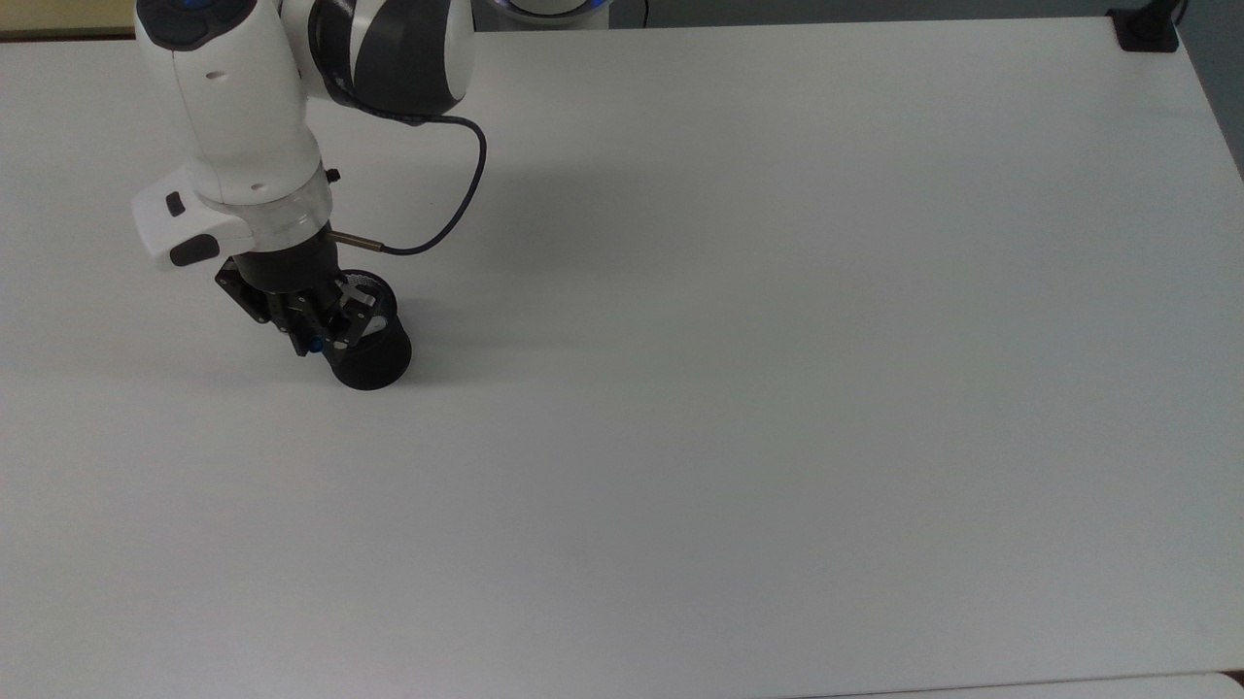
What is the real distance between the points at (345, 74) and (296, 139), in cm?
5.4
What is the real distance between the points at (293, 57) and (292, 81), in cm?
1.4
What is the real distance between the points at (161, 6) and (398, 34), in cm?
13.4
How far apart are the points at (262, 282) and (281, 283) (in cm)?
1.4
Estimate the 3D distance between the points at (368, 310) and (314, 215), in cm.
10.8
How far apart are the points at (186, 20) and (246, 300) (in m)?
0.290
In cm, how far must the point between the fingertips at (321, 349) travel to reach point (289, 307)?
6.6
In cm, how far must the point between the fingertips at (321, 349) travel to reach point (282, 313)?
7.5
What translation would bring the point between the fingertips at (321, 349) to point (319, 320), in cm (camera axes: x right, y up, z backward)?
2.4, 2.4, 7.3
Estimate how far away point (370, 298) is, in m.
0.702
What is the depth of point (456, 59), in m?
0.574
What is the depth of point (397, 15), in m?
0.550
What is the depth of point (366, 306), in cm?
69.6
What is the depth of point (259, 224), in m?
0.586
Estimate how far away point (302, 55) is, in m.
0.566
